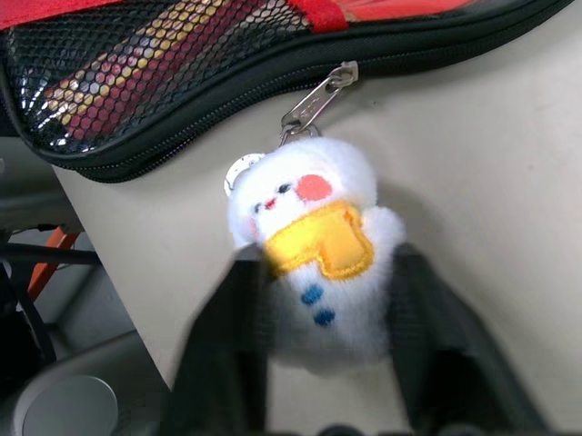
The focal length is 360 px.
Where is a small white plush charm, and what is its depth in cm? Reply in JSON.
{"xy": [314, 246], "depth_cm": 8.1}
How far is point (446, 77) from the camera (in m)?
0.130
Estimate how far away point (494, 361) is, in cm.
6.3
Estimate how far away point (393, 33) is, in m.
0.116
